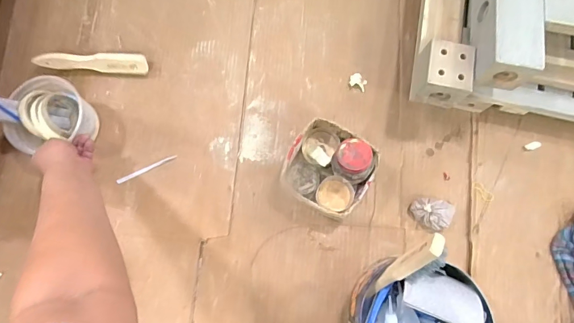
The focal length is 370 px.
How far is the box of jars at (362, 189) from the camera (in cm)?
59.8
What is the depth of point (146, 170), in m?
0.638
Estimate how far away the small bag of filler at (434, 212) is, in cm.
61.7
